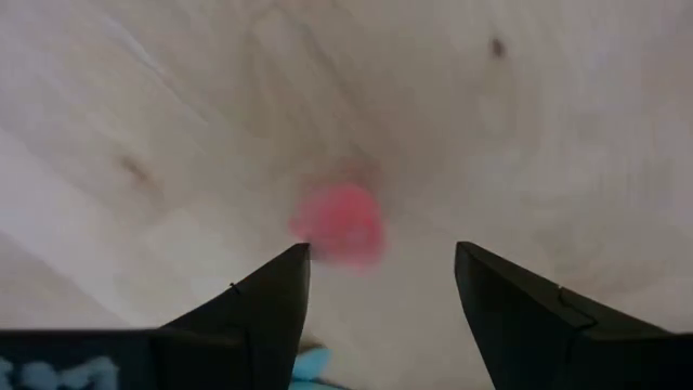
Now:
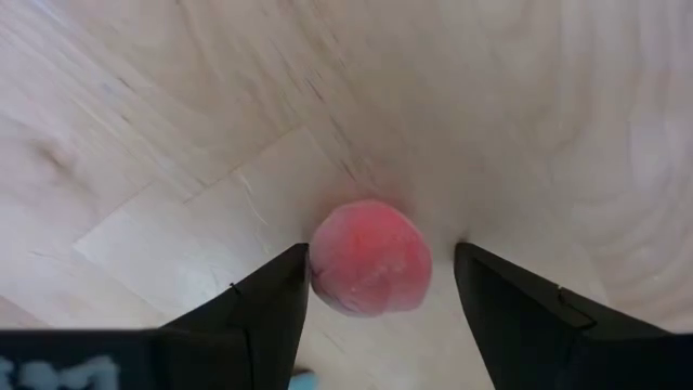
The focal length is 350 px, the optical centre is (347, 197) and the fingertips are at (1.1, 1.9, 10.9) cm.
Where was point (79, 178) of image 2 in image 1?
[153, 183]
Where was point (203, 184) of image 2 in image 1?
[248, 188]
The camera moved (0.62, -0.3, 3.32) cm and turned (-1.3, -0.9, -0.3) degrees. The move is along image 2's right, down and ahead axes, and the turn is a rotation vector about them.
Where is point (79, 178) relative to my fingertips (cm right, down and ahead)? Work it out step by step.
Same point in image 1: (153, 183)
Lens distortion: small
Corrected for the turn = (153, 183) rotated by (1.3, 0.9, 0.3) degrees = (160, 174)
Disparity in x = 160 − 79 = 81 px
Pixels from centre = 160 − 347 = -187 px
Depth = (focal length × move right − pixels from centre × move ahead) / disparity = (350 × 0.62 − (-187) × 3.32) / 81 = (217 − (-620.84)) / 81 = 837.84 / 81 = 10.3 cm
Right of the camera = (x − centre x) × depth / focal length = (79 − 347) × 10.3 / 350 = -7.9 cm
Down from the camera = (y − centre y) × depth / focal length = (178 − 197) × 10.3 / 350 = -0.6 cm
Offset = (right, down, depth) − fingertips = (-7.9, -0.6, 10.3) − (1.1, 1.9, 10.9) = (-9.0, -2.5, -0.6) cm
Between the fingers? no
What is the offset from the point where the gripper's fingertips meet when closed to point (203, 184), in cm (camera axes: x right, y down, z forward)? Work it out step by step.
Same point in image 1: (248, 188)
Lens distortion: small
Corrected for the turn = (248, 188) rotated by (1.3, 0.9, 0.3) degrees = (254, 180)
Disparity in x = 254 − 203 = 51 px
Pixels from centre = 254 − 347 = -93 px
Depth = (focal length × move right − pixels from centre × move ahead) / disparity = (350 × 0.62 − (-93) × 3.32) / 51 = (217 − (-308.76)) / 51 = 525.76 / 51 = 10.3 cm
Right of the camera = (x − centre x) × depth / focal length = (203 − 347) × 10.3 / 350 = -4.2 cm
Down from the camera = (y − centre y) × depth / focal length = (184 − 197) × 10.3 / 350 = -0.4 cm
Offset = (right, down, depth) − fingertips = (-4.2, -0.4, 10.3) − (1.1, 1.9, 10.9) = (-5.3, -2.3, -0.6) cm
Between the fingers? no
